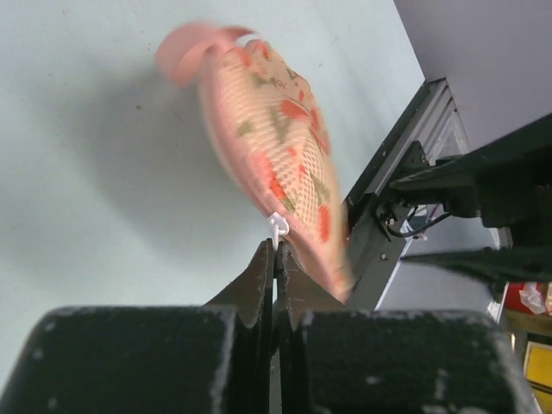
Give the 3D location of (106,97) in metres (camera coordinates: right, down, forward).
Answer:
(-0.141, -0.087, 0.287)

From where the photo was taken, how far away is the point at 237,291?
89 mm

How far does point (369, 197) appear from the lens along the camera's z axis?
508 millimetres

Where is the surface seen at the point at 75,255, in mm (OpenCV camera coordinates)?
(-154, 43, 263)

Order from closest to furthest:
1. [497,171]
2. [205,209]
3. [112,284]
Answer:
1. [497,171]
2. [112,284]
3. [205,209]

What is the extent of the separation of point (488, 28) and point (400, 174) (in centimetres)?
32.7

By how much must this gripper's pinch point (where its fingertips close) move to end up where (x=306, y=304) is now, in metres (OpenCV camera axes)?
(0.010, 0.007, -0.071)

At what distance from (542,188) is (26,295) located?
0.37 meters

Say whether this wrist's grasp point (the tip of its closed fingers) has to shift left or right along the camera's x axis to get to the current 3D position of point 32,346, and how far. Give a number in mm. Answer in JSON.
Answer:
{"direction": "left", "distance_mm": 21}

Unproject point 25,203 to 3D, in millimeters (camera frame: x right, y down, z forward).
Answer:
(-180, 2, 246)

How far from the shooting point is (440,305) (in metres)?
0.63

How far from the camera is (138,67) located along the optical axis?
1.001 feet

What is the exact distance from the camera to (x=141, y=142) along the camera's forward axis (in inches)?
11.89

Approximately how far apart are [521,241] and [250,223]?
24.3cm

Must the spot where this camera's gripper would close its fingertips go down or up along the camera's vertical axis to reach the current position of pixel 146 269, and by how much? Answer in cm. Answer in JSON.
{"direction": "down", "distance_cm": 4.3}

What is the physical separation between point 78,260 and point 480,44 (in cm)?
74.2

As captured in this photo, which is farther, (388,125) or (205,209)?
(388,125)

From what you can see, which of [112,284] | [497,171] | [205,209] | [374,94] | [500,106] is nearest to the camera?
[497,171]

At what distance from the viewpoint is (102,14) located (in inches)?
11.38

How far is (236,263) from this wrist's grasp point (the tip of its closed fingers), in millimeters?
215

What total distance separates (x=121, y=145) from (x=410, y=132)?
49.6 centimetres

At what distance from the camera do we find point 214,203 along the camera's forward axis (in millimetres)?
344

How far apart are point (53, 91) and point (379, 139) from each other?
44.4 centimetres

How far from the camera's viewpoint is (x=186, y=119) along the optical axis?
33.1 centimetres

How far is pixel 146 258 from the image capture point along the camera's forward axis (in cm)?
29.7

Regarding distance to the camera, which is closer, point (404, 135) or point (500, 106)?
point (404, 135)

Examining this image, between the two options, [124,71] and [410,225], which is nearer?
[124,71]
